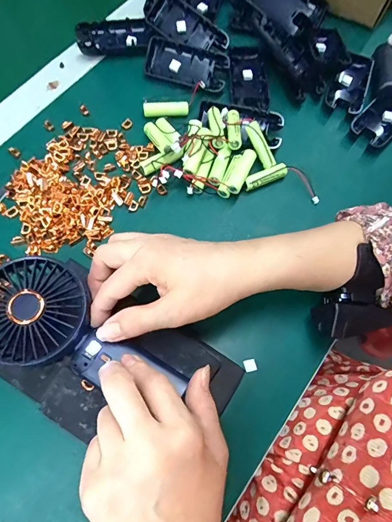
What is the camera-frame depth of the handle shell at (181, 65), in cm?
39.7
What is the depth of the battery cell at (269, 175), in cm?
36.9
